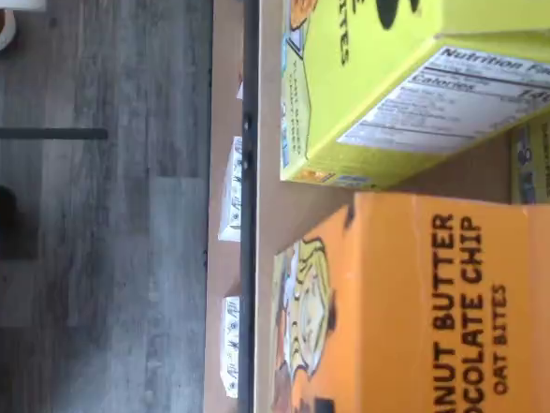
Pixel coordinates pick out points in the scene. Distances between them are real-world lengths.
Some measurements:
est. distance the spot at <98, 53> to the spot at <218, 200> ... 0.345 meters.
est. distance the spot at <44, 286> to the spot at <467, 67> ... 0.906 meters.
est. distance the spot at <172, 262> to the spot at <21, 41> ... 0.458 meters.
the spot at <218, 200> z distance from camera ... 0.906 meters.
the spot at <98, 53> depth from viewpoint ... 0.998 meters.
